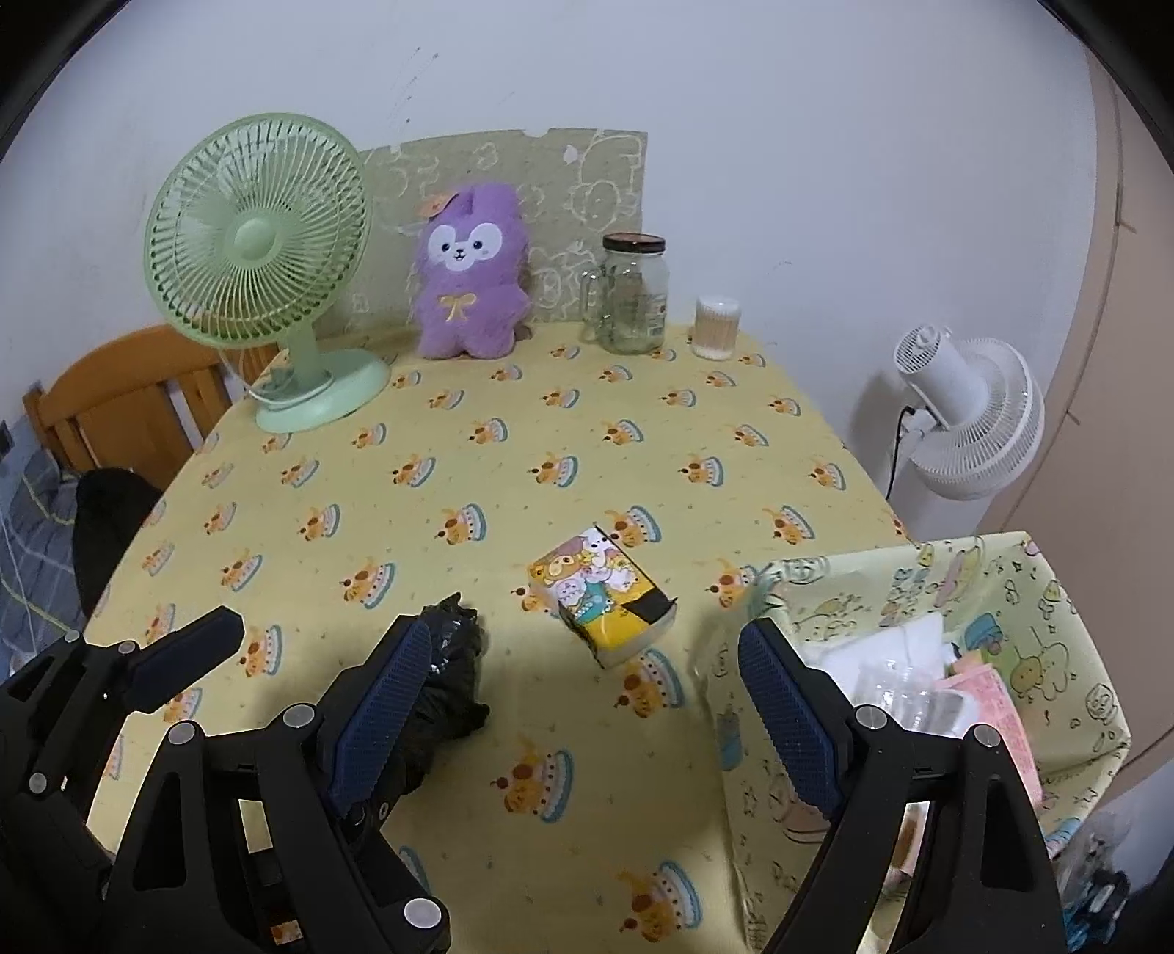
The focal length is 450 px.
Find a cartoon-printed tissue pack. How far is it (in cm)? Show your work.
Location: (601, 594)
Edge pixels: (568, 625), (634, 563)
Apparent span = √((634 - 568)² + (625 - 563)²) = 91 px
Real span ≈ 5.1 cm
Depth = focal length × real span / apparent span = 450 × 5.1 / 91 = 25.2 cm
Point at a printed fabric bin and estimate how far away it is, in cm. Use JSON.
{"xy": [768, 820], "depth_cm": 12.4}
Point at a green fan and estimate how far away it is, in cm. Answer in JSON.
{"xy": [258, 227], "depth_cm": 23.7}
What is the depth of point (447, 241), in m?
0.449
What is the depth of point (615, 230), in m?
0.521
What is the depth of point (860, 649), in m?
0.170
